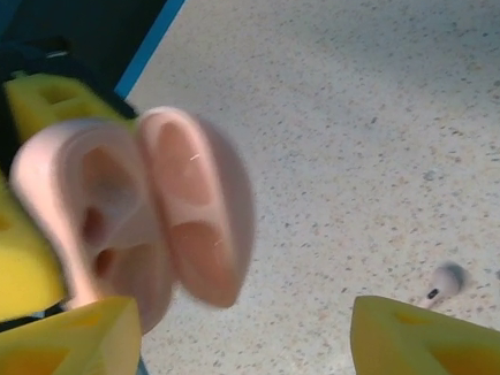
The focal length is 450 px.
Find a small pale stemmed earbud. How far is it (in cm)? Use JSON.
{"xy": [449, 277], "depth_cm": 25.2}
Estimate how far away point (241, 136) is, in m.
0.439
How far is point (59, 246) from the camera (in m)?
0.089
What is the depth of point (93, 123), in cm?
8.9
